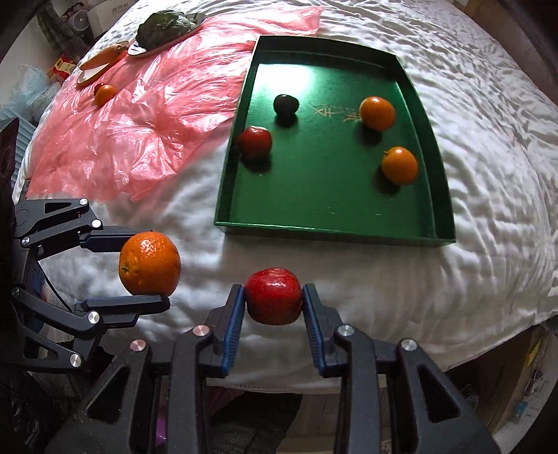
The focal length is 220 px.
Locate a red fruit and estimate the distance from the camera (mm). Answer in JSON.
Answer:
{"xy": [273, 295], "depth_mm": 107}

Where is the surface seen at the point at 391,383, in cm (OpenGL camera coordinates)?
(4.6, -5.7, -5.8)

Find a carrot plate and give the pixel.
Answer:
[101,63]

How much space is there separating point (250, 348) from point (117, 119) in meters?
0.339

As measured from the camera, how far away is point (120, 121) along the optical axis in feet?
0.708

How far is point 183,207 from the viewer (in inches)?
7.50

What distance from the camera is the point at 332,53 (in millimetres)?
237

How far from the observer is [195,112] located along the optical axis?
0.655 ft

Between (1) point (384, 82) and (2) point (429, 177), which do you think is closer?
(2) point (429, 177)

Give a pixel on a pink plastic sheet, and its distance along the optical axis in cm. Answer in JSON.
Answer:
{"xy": [139, 132], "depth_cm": 20.9}

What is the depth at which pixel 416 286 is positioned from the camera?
17.2cm

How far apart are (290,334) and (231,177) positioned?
5.91 inches

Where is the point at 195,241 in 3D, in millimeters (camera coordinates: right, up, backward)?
(-70, -7, -186)

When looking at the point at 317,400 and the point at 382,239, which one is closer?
the point at 382,239

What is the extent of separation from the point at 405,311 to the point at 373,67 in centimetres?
34.7

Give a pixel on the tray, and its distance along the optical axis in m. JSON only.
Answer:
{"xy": [334, 232], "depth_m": 0.157}

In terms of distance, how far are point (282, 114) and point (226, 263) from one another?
16.3 cm

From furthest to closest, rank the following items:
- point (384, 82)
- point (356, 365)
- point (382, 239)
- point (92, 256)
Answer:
point (384, 82) → point (92, 256) → point (382, 239) → point (356, 365)

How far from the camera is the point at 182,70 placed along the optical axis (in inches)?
8.92

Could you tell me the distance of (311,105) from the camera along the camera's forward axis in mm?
218

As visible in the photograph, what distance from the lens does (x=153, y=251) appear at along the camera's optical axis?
109 mm
